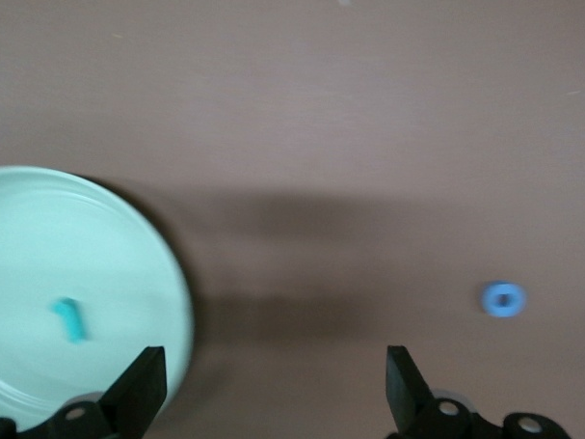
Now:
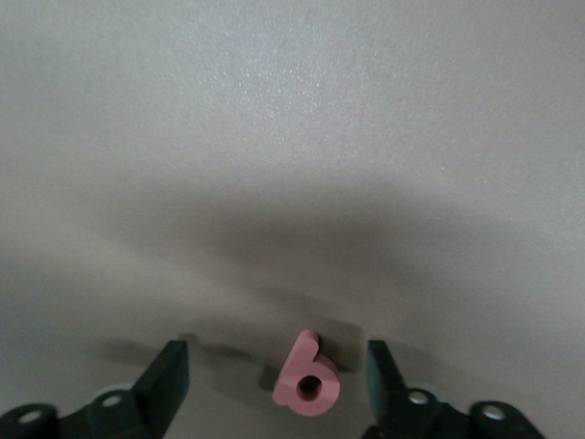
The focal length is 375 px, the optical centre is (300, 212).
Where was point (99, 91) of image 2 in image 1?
[519, 258]
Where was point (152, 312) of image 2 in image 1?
[562, 366]
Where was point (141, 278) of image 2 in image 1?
[553, 349]
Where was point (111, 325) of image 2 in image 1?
[539, 380]
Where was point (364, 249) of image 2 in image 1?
out of view
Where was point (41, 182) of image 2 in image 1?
[492, 313]
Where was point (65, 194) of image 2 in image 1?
[506, 316]
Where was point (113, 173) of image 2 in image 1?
[531, 298]
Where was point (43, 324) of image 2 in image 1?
[500, 390]
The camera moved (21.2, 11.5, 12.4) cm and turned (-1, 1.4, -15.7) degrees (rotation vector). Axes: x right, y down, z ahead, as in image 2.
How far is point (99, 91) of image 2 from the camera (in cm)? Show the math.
Same point in image 1: (519, 258)
Lens distortion: small
Corrected for the turn = (519, 258) rotated by (1, -1.4, 15.7) degrees = (487, 306)
Parallax in x = 487 − 99 = 388 px
Pixels from centre = 487 − 300 = 187 px
Depth = (focal length × move right − pixels from centre × move ahead) / parallax = (375 × 21.2 − 187 × 12.4) / 388 = (7950 − 2318.8) / 388 = 5631.2 / 388 = 14.5 cm
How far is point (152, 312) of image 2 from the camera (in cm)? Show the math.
Same point in image 1: (562, 366)
Lens distortion: small
Corrected for the turn = (562, 366) rotated by (1, -1.4, 15.7) degrees = (498, 418)
Parallax in x = 498 − 152 = 346 px
Pixels from centre = 498 − 300 = 198 px
Depth = (focal length × move right − pixels from centre × move ahead) / parallax = (375 × 21.2 − 198 × 12.4) / 346 = (7950 − 2455.2) / 346 = 5494.8 / 346 = 15.9 cm
